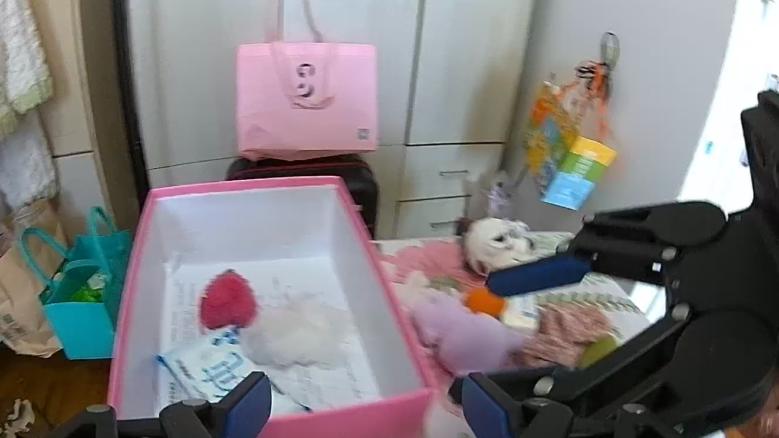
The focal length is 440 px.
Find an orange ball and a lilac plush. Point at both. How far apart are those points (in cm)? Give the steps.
Orange ball: at (476, 303), depth ≈ 44.6 cm
Lilac plush: at (467, 341), depth ≈ 40.2 cm
Offset across the image ≈ 3.8 cm
Depth offset = 44.6 − 40.2 = 4.4 cm
Distance = √(offset across the image² + depth offset²) = √(3.8² + 4.4²) = 5.8 cm
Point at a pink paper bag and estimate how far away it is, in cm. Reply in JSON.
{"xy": [306, 98], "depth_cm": 90.5}
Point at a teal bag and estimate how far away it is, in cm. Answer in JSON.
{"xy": [86, 338], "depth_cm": 86.6}
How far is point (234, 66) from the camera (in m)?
0.909
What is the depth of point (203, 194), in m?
0.432
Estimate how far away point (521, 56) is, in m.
1.099
